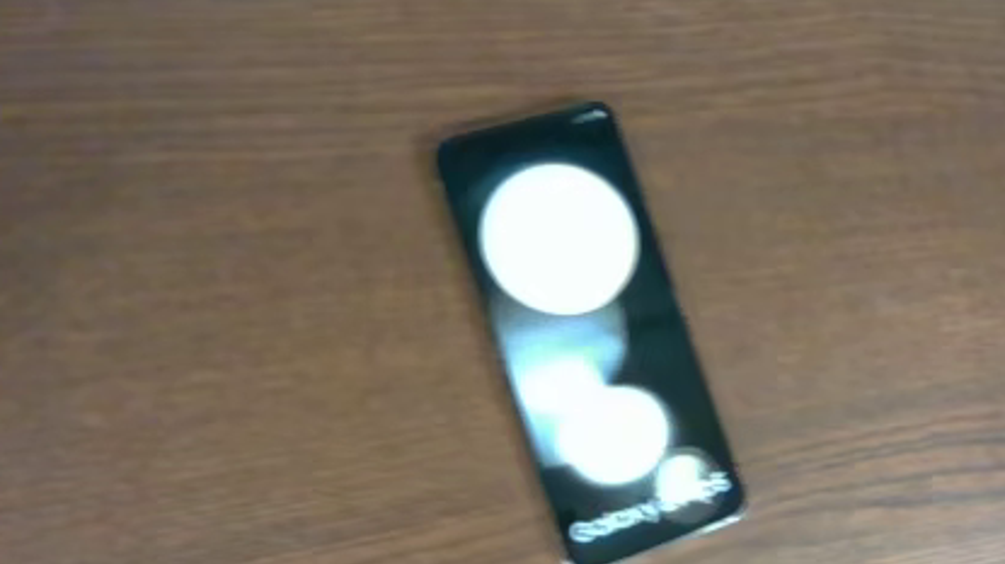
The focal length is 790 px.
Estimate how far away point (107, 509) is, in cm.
25.5
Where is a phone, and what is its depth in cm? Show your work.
Pixel: (609, 390)
Opposite edges: (518, 123), (661, 542)
Apparent span = √((661 - 518)² + (542 - 123)²) = 443 px
Actual span ≈ 16.1 cm
Depth = focal length · actual span / apparent span = 790 · 16.1 / 443 = 28.7 cm
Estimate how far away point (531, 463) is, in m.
0.282
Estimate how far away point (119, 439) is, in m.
0.258
